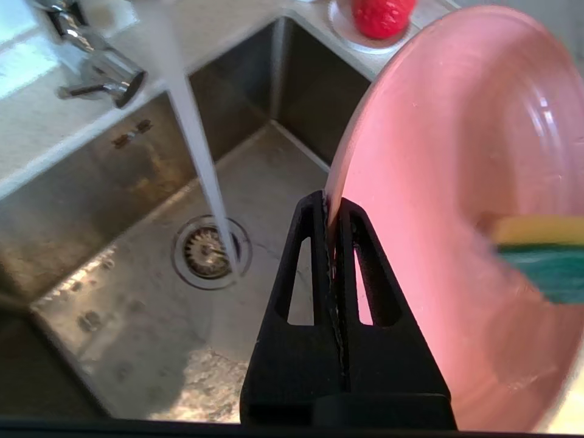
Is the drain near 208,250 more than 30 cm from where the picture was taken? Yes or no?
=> yes
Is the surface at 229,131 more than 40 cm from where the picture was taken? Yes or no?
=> yes
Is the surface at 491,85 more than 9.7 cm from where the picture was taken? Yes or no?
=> yes
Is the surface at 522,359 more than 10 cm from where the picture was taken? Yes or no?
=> yes
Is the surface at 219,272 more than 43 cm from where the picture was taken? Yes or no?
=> yes
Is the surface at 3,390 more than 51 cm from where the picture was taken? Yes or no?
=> no
